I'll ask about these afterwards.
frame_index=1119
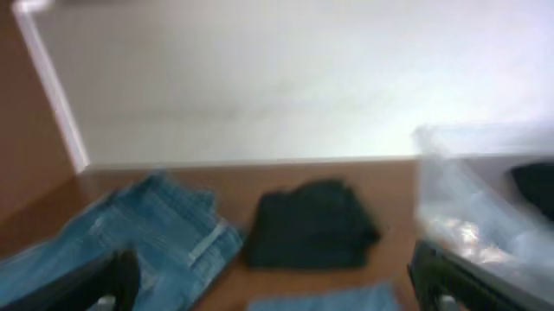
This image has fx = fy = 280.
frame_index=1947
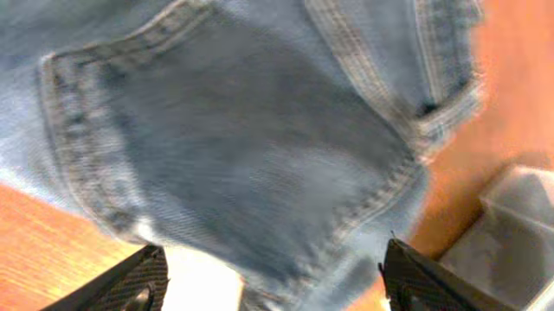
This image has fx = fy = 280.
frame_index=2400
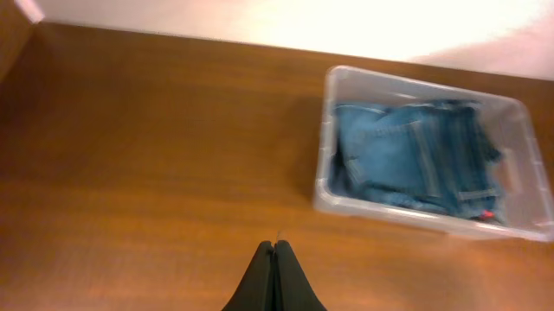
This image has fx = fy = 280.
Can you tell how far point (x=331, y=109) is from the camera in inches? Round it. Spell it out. twenty-one inches
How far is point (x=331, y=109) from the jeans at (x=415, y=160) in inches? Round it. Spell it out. seven inches
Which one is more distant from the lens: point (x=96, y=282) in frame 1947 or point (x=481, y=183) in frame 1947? point (x=481, y=183) in frame 1947
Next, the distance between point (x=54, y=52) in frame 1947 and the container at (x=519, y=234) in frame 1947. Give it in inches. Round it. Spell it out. sixteen inches
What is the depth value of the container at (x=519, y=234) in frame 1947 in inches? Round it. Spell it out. eleven inches
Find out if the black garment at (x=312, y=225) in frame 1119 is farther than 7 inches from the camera yep
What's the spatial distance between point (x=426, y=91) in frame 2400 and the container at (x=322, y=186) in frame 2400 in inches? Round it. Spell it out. twelve inches
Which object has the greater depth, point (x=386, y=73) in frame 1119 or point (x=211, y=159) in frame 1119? point (x=211, y=159) in frame 1119
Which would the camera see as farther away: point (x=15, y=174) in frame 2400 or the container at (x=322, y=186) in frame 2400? point (x=15, y=174) in frame 2400
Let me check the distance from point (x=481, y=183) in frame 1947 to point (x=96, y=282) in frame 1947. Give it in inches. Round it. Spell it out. fifteen inches
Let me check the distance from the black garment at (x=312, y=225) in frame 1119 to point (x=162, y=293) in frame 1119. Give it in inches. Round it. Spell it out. eight inches
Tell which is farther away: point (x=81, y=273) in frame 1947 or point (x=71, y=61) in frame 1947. point (x=81, y=273) in frame 1947
